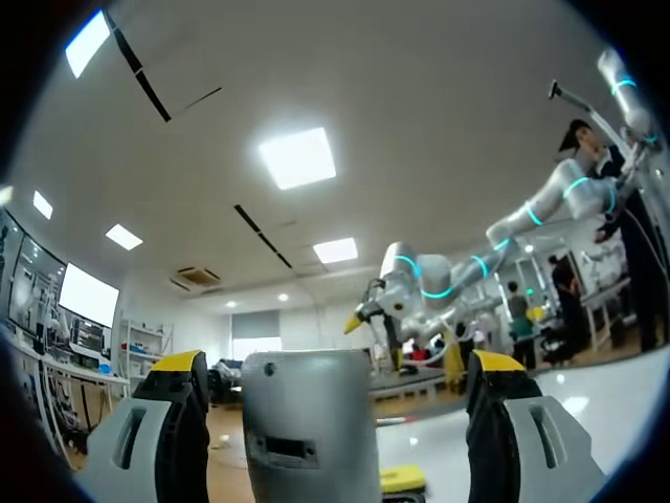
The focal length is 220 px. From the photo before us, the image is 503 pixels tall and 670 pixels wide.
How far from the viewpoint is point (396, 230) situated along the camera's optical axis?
3210 mm

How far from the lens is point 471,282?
630 millimetres

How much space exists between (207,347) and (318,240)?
3.948m

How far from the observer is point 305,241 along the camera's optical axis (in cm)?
315.8

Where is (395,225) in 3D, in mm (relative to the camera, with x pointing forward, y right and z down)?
(3103, 790, -483)

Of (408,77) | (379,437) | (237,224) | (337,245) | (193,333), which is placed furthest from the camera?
(193,333)

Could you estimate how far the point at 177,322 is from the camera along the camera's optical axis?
384.2 cm

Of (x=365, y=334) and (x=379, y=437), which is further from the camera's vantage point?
(x=365, y=334)

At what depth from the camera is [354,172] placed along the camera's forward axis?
215.7 cm

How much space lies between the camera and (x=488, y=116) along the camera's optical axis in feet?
4.876

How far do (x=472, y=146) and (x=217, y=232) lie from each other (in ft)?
10.743

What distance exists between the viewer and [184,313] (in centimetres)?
410.6

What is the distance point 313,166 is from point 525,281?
4800 millimetres

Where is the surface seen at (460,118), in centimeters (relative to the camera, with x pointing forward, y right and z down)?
(157.2, 114.1, -133.8)

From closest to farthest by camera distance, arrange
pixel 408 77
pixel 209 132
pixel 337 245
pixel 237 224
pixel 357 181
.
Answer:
pixel 408 77 → pixel 209 132 → pixel 357 181 → pixel 237 224 → pixel 337 245

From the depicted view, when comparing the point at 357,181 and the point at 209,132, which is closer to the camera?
the point at 209,132

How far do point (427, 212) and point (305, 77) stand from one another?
7.678ft

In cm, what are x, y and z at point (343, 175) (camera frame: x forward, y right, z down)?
(218.1, 3.8, -86.6)

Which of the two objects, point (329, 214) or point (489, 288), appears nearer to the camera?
point (329, 214)

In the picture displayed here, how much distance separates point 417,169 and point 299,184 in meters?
1.276

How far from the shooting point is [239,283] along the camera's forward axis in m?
4.102

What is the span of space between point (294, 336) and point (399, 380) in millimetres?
3942

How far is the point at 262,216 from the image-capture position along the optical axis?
253.0cm
